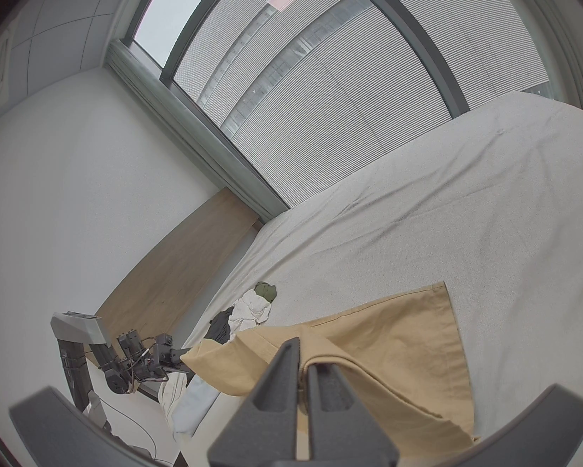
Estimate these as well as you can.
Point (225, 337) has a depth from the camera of 0.546 metres.
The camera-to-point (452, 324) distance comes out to 0.182 metres.
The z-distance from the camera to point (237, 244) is 1.352 metres.
